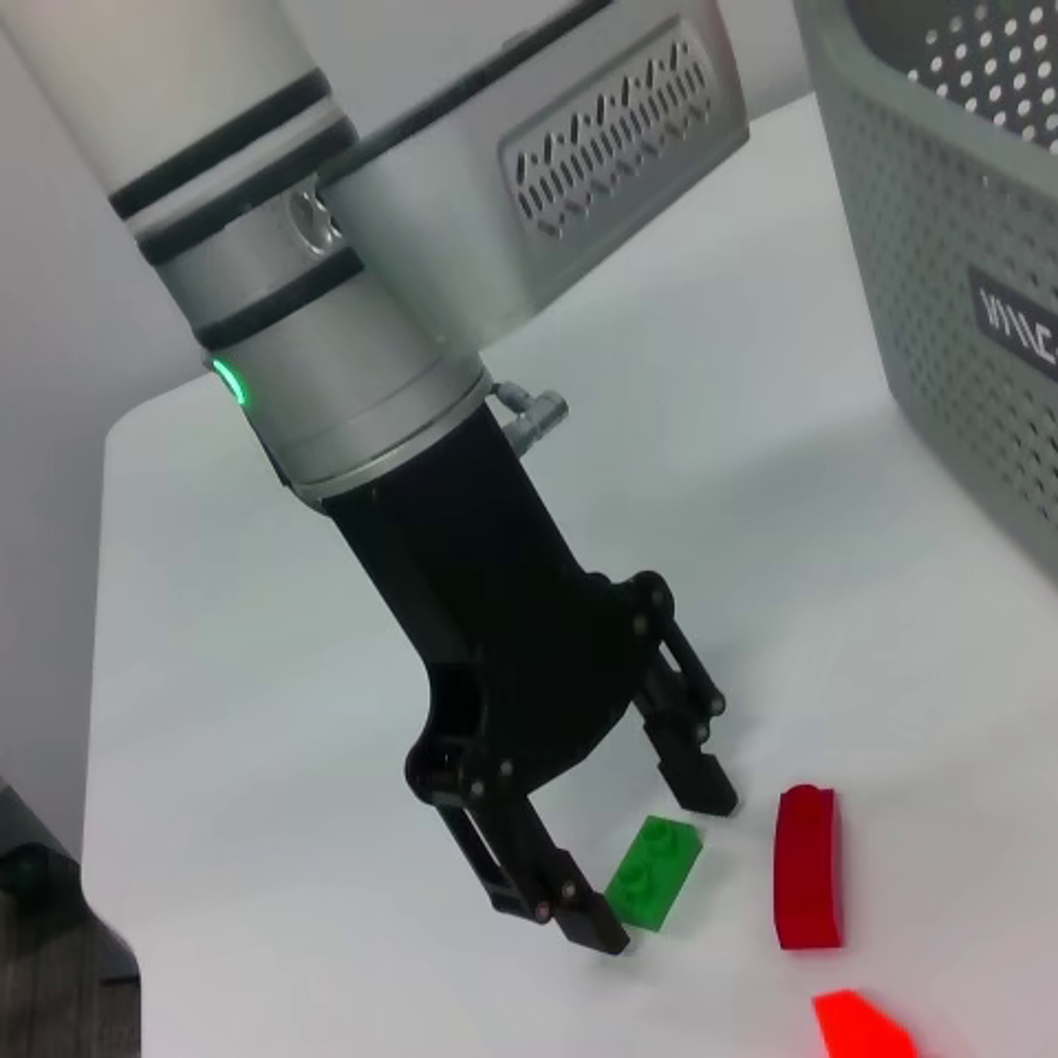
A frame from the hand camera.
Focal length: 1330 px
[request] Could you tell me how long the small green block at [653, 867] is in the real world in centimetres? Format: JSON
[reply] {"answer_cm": 3.4}
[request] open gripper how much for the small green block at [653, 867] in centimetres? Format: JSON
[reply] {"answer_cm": 1.7}
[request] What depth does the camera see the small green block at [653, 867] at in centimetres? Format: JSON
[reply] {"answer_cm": 38.0}
